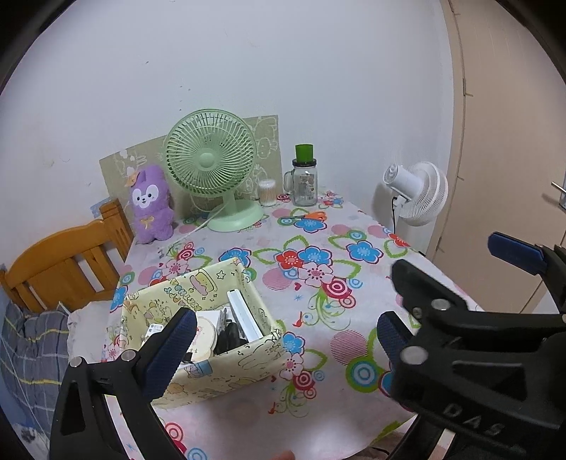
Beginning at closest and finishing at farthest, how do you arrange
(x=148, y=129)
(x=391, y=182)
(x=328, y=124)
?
(x=148, y=129)
(x=328, y=124)
(x=391, y=182)

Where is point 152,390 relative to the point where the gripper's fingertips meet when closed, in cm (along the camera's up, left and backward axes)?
(-2.0, 5.1, 7.2)

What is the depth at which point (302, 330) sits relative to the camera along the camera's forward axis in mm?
322

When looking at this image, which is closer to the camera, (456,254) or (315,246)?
(315,246)

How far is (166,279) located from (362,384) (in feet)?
1.42

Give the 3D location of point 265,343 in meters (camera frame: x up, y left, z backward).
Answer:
(-0.098, 0.020, -0.207)

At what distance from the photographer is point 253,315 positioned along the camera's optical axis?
290 mm

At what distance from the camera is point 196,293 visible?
312 mm

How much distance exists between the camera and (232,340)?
27.4 centimetres

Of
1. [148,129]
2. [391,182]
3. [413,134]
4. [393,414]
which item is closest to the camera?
[393,414]

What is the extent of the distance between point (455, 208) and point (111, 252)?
5.712 feet

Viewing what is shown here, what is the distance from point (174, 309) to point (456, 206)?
4.738 ft

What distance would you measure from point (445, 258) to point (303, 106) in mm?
1303

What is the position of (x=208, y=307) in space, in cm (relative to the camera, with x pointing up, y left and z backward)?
(-9.9, 12.6, -33.3)

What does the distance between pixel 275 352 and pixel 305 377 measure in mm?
74

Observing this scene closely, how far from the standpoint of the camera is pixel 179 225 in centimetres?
63.9

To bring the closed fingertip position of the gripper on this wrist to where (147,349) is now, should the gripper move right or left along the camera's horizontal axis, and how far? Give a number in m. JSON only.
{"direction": "left", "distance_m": 0.057}

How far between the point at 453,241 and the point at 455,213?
0.622 ft

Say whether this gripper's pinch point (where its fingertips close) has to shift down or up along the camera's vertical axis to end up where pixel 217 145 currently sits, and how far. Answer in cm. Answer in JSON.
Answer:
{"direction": "up", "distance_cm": 25.1}

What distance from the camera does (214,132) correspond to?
1.303 feet

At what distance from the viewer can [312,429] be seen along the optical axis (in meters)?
0.20

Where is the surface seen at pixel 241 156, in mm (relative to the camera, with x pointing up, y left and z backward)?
(199, 96, -440)

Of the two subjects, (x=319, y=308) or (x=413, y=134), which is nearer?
(x=319, y=308)

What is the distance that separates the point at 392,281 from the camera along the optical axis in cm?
11.0

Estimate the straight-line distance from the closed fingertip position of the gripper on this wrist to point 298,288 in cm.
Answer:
26.8

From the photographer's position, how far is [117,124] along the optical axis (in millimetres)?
426

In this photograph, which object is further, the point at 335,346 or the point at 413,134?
the point at 413,134
